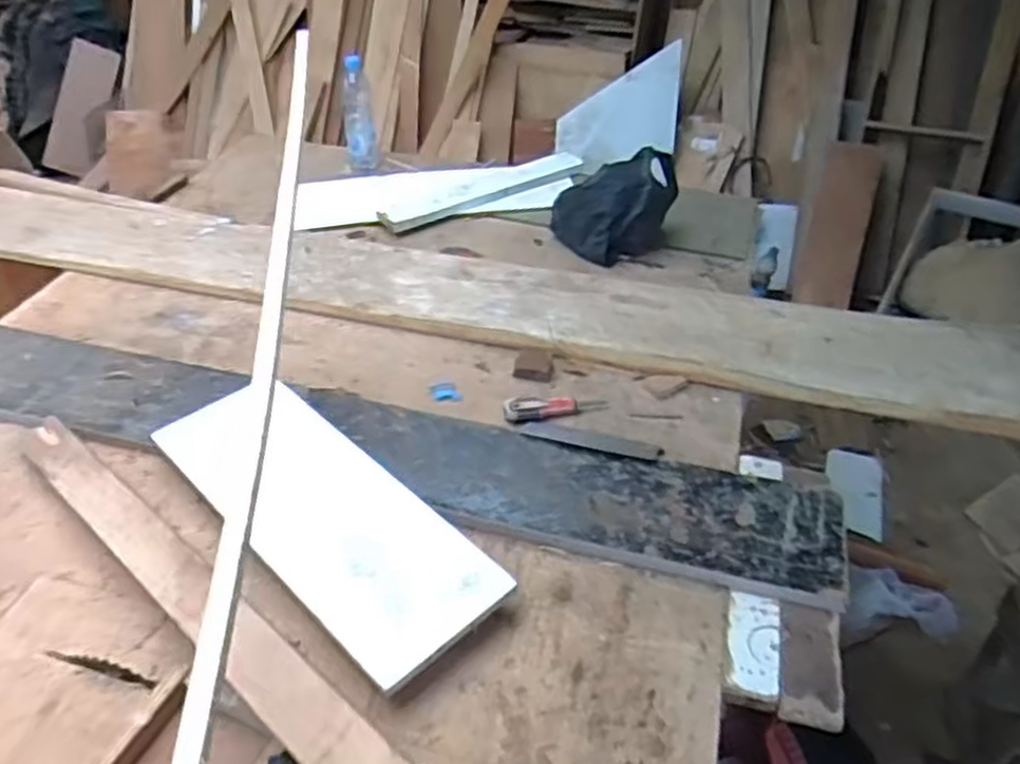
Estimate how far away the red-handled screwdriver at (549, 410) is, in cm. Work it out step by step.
Edges: (503, 411), (607, 404)
Physical size across the view: about 15.3 cm
Size in the image = sqrt((607 - 503)^2 + (411 - 404)^2) = 104 px
Focal length: about 790 px
Distance from the camera = focal length * physical size / size in the image = 790 * 15.3 / 104 = 116.2 cm
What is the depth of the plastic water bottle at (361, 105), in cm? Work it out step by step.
Edges: (348, 54), (367, 172)
Physical size across the view: about 26.4 cm
Size in the image = sqrt((367 - 348)^2 + (172 - 54)^2) = 120 px
Distance from the camera = focal length * physical size / size in the image = 790 * 26.4 / 120 = 173.8 cm
